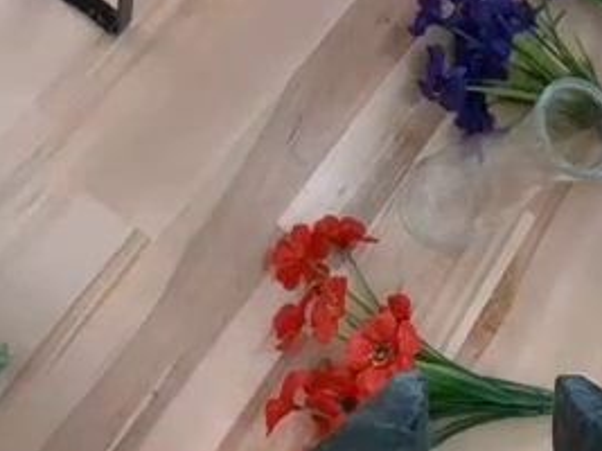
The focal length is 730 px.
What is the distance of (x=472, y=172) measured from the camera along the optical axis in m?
0.458

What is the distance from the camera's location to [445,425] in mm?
413

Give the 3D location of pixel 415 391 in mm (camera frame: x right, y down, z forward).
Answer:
(15, 22, 95)

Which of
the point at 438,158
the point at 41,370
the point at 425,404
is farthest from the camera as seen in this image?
the point at 438,158

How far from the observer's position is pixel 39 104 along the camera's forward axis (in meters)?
0.400

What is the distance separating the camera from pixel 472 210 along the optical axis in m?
0.452

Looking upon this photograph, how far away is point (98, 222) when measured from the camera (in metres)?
0.394

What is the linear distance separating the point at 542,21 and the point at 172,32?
0.247 metres

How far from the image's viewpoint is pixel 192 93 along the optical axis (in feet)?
1.384

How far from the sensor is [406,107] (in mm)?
456

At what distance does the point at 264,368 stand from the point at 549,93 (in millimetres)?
205

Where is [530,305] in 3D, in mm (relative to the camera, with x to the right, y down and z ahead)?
(148, 51, 451)

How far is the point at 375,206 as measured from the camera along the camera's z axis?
43.7cm

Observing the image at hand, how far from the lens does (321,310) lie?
38.0cm

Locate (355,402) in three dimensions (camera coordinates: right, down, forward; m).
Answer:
(0.028, 0.088, 0.361)

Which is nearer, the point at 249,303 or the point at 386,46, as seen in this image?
the point at 249,303

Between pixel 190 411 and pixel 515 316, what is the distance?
0.204 m

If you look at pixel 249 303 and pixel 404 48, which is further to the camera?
pixel 404 48

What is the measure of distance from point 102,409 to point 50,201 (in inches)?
4.17

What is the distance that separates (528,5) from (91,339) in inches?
12.80

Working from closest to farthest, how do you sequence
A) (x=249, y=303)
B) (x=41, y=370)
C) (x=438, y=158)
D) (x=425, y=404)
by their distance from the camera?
(x=425, y=404), (x=41, y=370), (x=249, y=303), (x=438, y=158)

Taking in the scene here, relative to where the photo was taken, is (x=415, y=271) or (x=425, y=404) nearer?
(x=425, y=404)

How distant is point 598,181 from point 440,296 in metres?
0.151
